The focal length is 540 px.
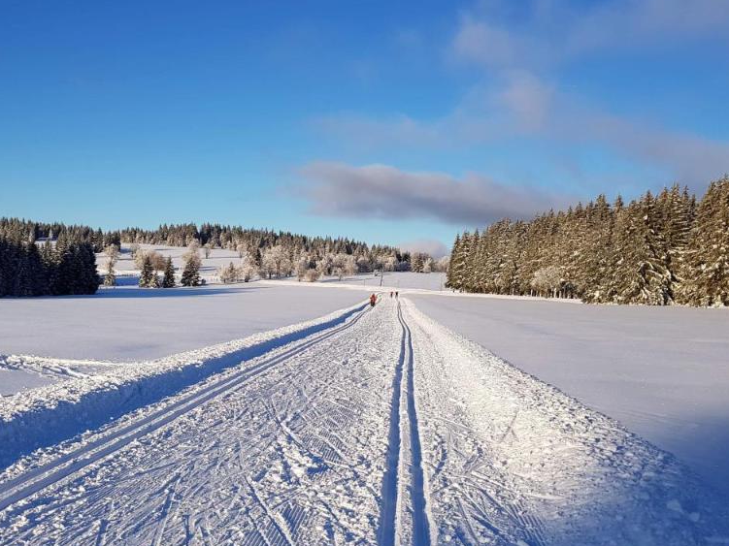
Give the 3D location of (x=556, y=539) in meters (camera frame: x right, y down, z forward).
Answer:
(1.76, 2.51, 5.09)

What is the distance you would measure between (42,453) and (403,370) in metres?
9.82

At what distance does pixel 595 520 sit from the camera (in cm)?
550

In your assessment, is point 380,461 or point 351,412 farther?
point 351,412

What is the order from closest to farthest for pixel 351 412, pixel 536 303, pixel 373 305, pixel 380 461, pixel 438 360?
1. pixel 380 461
2. pixel 351 412
3. pixel 438 360
4. pixel 373 305
5. pixel 536 303

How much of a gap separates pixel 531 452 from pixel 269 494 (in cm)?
393

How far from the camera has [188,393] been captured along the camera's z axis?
10226 mm

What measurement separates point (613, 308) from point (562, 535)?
56090 mm

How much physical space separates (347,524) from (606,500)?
2848mm

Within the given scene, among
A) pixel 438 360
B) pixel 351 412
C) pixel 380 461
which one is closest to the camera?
pixel 380 461

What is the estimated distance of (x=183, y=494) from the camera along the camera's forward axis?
5.32 meters

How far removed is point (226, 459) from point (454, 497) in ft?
9.31

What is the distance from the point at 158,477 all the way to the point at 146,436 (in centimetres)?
167

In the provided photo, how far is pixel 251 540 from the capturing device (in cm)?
446

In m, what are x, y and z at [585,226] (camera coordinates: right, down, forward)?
(29.09, -5.59, 79.09)

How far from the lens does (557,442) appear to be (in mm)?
7831

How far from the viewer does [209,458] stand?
652cm

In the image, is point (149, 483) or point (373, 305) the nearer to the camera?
point (149, 483)

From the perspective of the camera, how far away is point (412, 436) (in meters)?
8.16

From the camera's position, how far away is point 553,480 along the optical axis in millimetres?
6588

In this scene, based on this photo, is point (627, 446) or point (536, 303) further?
point (536, 303)

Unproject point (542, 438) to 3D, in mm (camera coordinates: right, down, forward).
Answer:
(2542, 2481, 8130)

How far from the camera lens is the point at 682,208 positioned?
6228 centimetres
